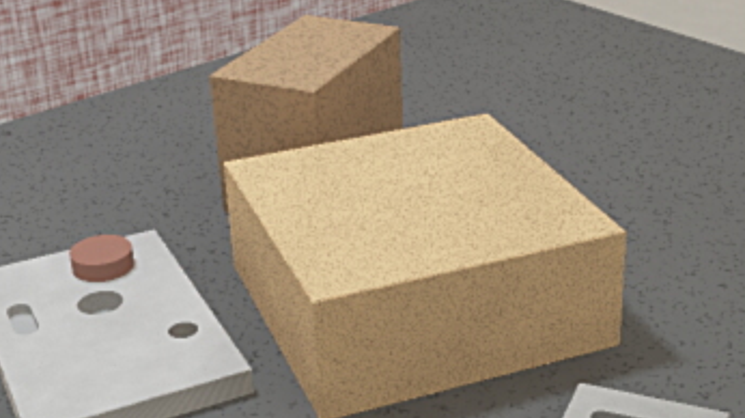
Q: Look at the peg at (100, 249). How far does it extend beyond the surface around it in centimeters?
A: 1
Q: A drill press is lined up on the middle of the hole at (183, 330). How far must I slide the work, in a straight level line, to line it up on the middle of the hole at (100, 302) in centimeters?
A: 6
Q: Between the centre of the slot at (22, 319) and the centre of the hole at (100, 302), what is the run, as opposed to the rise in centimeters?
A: 4
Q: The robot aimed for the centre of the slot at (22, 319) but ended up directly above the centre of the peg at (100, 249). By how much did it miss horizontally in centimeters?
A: 6
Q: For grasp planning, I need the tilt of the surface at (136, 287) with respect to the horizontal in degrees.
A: 0
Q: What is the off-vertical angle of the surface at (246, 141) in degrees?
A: 0
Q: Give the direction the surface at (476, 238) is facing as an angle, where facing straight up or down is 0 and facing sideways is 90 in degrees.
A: 0
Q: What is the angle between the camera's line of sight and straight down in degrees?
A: 63
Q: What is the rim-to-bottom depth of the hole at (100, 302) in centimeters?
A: 1
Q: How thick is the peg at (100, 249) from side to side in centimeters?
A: 3
